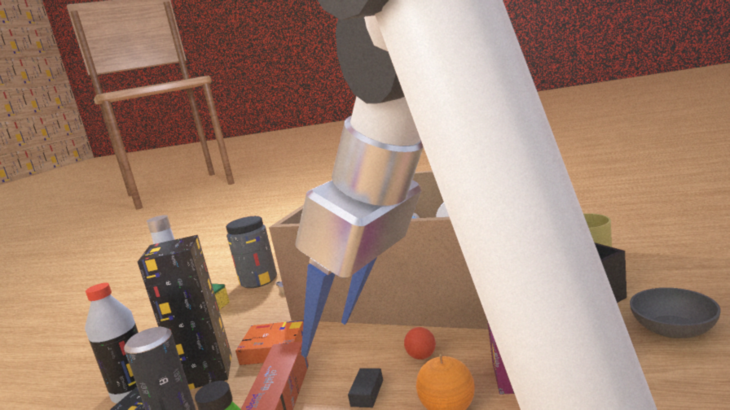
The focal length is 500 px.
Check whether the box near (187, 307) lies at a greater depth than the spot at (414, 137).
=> Yes
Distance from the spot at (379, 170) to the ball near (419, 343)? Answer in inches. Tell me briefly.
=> About 13.9 inches, straight-line.
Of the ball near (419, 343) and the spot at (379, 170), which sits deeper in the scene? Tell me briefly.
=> Probably the ball near (419, 343).
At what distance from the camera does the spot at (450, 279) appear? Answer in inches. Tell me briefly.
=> Around 28.3 inches.
